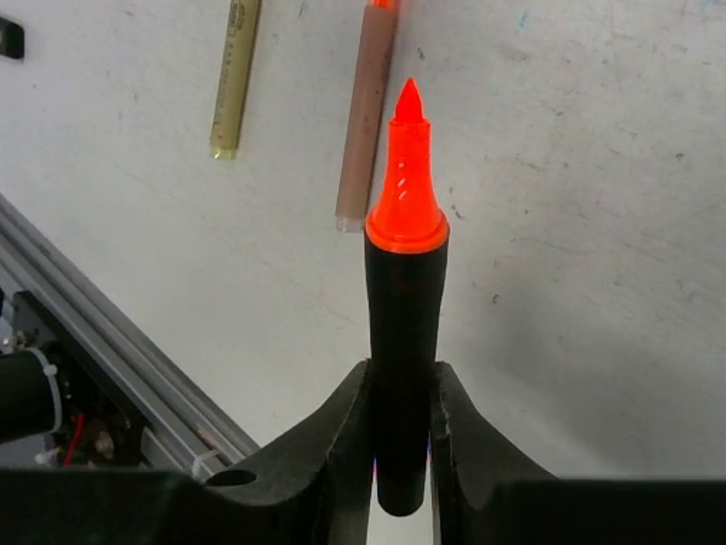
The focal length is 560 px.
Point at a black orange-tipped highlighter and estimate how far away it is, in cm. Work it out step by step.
Pixel: (408, 223)
Endpoints: (369, 298), (440, 298)
Size in pixels = 440 - 369 = 71 px
Physical size: about 1.4 cm
Depth = focal length * physical size / size in pixels = 560 * 1.4 / 71 = 11.0 cm
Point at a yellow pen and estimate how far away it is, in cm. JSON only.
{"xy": [243, 49], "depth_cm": 24.5}
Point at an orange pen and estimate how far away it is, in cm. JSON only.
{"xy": [379, 19], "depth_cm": 19.6}
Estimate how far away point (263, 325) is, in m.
0.273
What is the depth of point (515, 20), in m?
0.174
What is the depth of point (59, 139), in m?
0.381
